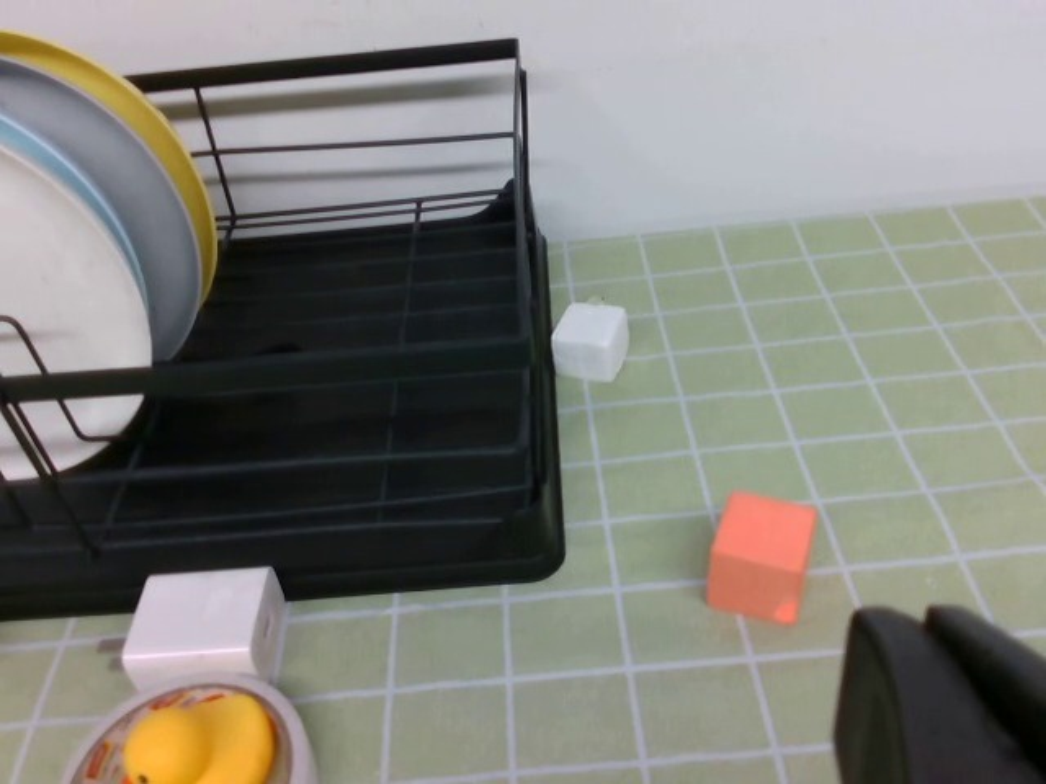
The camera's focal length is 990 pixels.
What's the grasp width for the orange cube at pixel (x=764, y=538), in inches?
1.5 inches

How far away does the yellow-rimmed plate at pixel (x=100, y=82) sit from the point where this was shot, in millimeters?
494 millimeters

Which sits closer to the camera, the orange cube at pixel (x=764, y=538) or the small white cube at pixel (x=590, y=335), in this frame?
The orange cube

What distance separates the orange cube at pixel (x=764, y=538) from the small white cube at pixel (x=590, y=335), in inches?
7.4 inches

